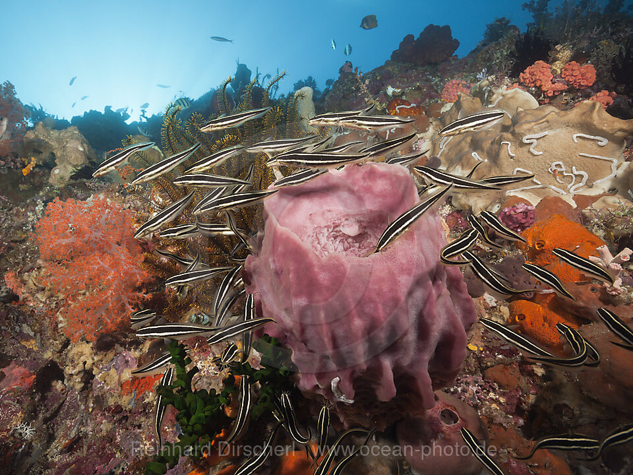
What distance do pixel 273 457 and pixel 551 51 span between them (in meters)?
13.6

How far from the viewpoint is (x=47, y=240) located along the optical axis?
4.13m

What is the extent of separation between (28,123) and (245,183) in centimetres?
1542

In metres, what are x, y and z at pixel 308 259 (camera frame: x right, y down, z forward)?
(-0.06, 0.15, 1.85)

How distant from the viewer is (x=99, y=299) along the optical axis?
3.93m

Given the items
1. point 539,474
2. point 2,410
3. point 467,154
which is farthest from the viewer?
point 467,154

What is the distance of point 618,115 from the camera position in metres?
6.83

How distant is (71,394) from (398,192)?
601 centimetres

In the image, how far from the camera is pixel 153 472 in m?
2.16

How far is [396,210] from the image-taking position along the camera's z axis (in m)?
2.26

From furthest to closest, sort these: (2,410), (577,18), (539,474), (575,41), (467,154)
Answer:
(577,18) → (575,41) → (467,154) → (2,410) → (539,474)

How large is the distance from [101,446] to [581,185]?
8794 mm

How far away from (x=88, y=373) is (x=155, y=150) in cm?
536

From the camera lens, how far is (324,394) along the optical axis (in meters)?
2.09

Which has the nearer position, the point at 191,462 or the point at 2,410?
the point at 191,462

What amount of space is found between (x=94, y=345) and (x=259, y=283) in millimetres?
3962

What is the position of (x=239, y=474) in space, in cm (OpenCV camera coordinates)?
(-66, 202, 232)

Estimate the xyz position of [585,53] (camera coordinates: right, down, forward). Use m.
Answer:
(8.63, -5.91, 8.79)

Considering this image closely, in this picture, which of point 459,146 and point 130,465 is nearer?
point 130,465

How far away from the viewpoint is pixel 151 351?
4092mm

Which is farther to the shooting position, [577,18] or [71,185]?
[577,18]

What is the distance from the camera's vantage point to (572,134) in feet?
16.7

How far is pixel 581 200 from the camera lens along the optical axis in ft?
15.6
